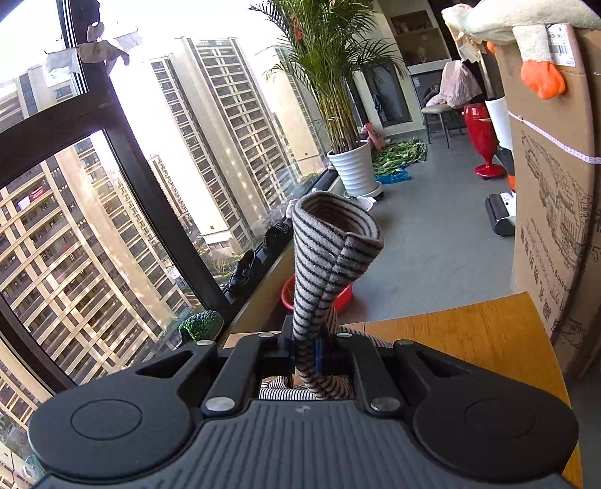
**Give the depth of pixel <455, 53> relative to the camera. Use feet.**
8.1 ft

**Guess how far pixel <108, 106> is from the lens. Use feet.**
2.2 ft

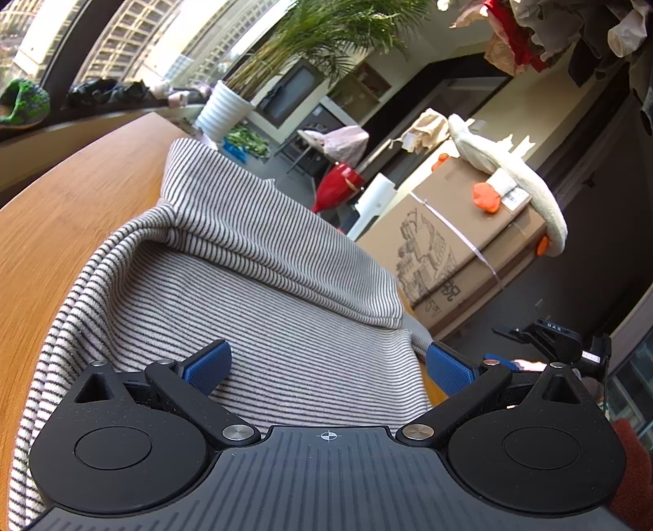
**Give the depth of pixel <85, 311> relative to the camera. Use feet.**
0.3 ft

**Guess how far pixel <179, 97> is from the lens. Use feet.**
4.3 ft

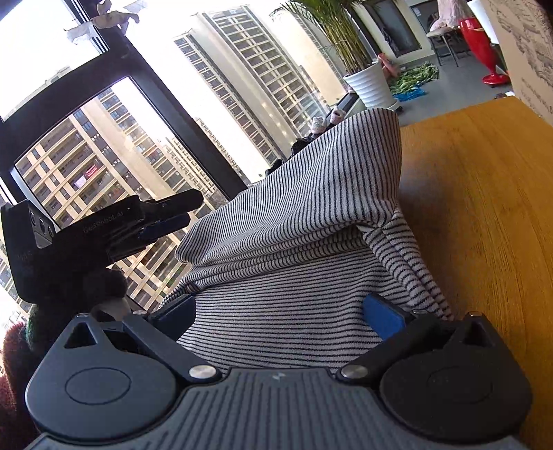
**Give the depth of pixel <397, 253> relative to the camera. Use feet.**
0.4 ft

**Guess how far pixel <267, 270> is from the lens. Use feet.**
0.8 ft

